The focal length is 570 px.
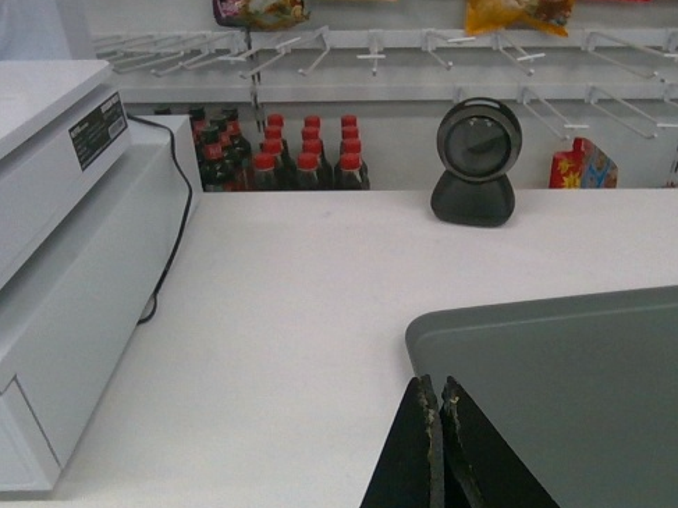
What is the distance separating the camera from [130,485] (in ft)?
1.17

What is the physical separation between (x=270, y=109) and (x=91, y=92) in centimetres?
65.7

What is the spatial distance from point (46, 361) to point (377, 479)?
32.2 cm

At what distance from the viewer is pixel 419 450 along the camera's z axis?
0.254 ft

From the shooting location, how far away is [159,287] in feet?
1.76

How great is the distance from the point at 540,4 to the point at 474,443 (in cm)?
102.2

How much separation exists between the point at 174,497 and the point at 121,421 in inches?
3.18

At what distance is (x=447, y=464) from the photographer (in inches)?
3.28

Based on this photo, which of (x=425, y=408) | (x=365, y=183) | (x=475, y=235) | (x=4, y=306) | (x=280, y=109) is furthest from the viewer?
(x=280, y=109)

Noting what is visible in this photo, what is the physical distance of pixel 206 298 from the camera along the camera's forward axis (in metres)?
0.53

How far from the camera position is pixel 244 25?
99.3 cm

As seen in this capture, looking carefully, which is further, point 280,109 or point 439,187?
point 280,109

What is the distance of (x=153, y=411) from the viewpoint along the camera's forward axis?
0.41m

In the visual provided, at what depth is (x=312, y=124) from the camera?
104.0 centimetres

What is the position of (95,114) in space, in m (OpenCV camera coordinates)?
(-0.185, -0.106, 0.447)

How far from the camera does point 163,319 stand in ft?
1.64

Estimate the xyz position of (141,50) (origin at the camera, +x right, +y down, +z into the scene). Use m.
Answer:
(-0.344, -0.356, 1.024)

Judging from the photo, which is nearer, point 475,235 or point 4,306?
point 4,306

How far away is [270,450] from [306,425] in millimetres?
31

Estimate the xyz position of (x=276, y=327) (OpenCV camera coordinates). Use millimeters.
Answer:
(-53, 64, 485)

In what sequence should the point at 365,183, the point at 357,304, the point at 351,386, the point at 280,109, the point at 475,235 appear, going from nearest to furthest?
the point at 351,386
the point at 357,304
the point at 475,235
the point at 365,183
the point at 280,109

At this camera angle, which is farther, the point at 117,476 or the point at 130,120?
the point at 130,120

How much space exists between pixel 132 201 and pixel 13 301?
0.507ft
